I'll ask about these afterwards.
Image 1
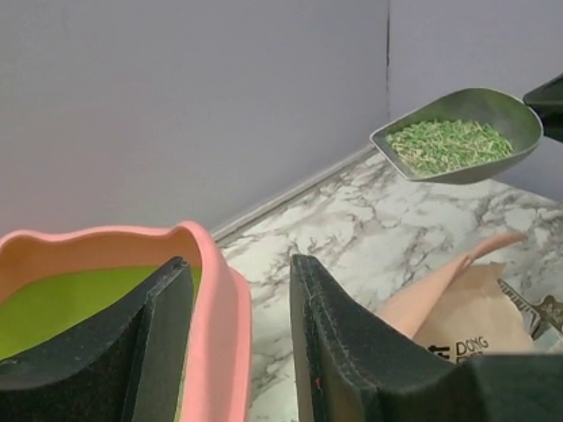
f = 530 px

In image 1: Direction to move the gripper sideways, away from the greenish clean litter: left.
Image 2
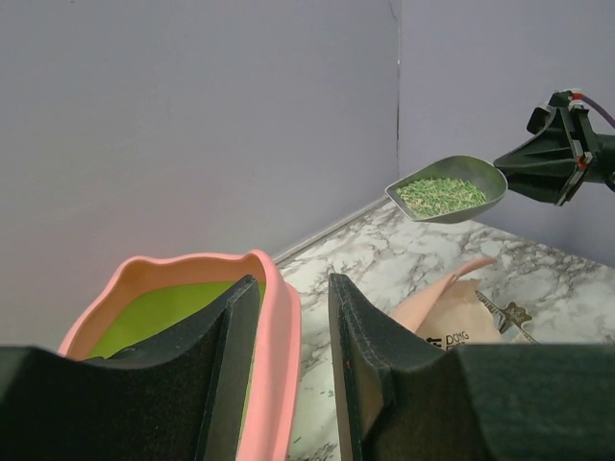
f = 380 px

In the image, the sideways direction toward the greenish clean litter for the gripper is right.
